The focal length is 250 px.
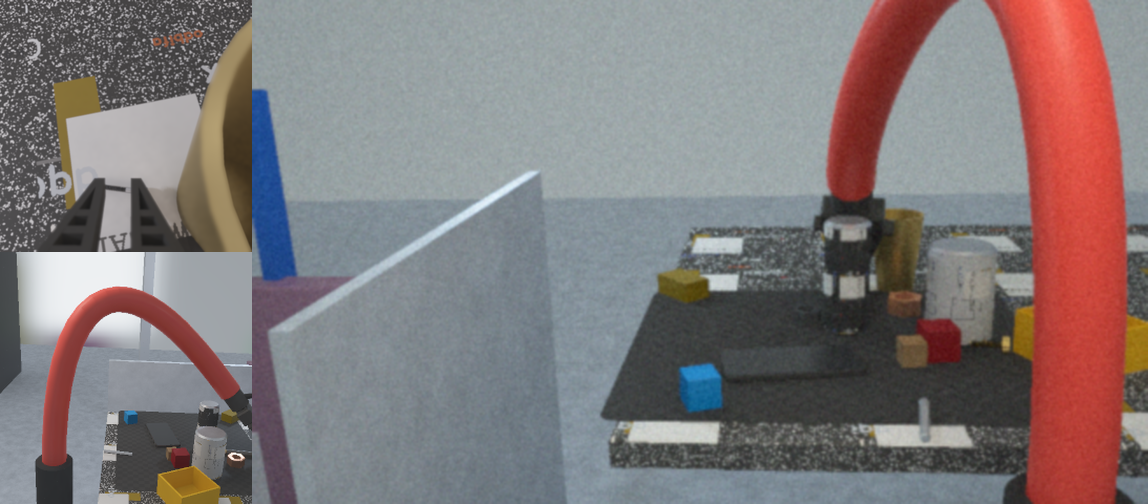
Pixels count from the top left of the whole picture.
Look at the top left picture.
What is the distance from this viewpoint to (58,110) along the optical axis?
15.5 cm

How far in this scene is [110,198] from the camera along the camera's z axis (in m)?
0.136

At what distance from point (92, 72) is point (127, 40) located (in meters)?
0.033

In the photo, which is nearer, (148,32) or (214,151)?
(214,151)

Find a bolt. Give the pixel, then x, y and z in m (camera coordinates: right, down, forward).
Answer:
(118, 188), at (-0.004, 0.033, 0.133)

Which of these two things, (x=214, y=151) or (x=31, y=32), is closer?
(x=214, y=151)

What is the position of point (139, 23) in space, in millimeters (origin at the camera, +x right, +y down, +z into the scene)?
(9, -71, 174)

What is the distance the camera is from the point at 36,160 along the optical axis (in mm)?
145

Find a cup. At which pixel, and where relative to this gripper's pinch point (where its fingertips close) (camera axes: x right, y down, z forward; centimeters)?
(247,143), offset (5.9, -2.1, -0.5)

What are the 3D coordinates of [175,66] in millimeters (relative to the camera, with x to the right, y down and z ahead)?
(32, -38, 161)

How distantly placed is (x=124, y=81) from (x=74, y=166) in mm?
60

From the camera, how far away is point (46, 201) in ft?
0.450

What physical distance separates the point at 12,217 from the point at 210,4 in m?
0.185

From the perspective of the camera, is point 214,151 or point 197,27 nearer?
point 214,151

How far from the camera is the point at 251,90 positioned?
0.071 m

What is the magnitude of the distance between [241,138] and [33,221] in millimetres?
112

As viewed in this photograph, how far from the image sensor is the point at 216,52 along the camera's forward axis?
16.3 cm

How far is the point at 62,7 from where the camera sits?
18.2cm

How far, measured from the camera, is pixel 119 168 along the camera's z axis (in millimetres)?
141
